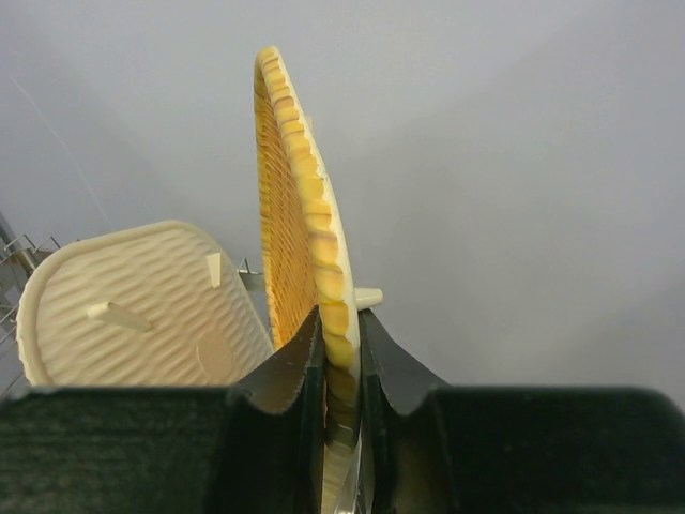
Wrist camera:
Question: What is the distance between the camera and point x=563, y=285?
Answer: 47.1 cm.

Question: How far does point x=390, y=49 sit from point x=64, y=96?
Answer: 38.1 cm.

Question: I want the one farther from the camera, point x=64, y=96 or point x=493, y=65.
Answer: Point x=64, y=96.

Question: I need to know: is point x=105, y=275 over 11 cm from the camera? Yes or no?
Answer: Yes.

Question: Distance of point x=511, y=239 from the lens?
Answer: 45.1 cm.

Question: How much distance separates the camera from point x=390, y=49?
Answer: 36.3 cm.

